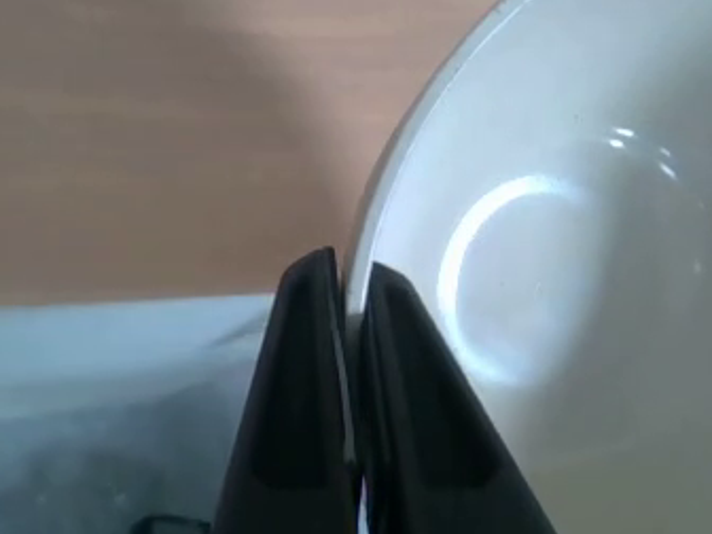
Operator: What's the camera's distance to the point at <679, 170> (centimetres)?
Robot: 17.7
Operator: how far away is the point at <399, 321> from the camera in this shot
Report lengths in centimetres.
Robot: 10.3
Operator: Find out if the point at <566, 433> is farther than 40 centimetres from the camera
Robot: no
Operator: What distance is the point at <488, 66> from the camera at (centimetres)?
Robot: 13.9
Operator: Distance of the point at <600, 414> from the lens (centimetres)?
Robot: 18.1
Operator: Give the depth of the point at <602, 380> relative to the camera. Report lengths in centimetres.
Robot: 18.3
